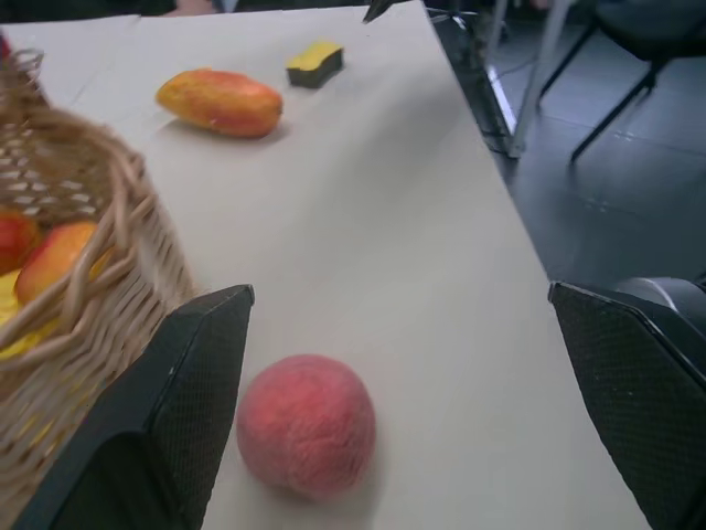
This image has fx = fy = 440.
Please tell me whether the spot at pixel (38, 182) or the spot at pixel (20, 413) is farther from the camera.
A) the spot at pixel (38, 182)
B) the spot at pixel (20, 413)
-> A
what's the real distance the spot at pixel (100, 233) to the spot at pixel (319, 63)
A) 68.0 cm
B) 130.4 cm
C) 18.5 cm
D) 35.4 cm
-> D
For this image, is the spot at pixel (462, 151) less than 63 cm away from the camera?
A) No
B) Yes
-> B
Let me know the depth of the spot at pixel (319, 63).
A) 42.8 cm
B) 83.1 cm
C) 22.0 cm
-> A
I'd like to know the distance between the spot at pixel (38, 182) and the spot at pixel (364, 103).
A) 9.3 cm
B) 28.4 cm
C) 5.4 cm
D) 16.3 cm
-> B
Where along the depth axis is the spot at pixel (466, 145), counting from the camera?
A) 16.9 cm
B) 36.3 cm
-> B
Quick check: how far is the spot at pixel (462, 151) from the spot at pixel (20, 413)?
A) 22.8 cm
B) 32.9 cm
C) 47.6 cm
D) 15.8 cm
-> B
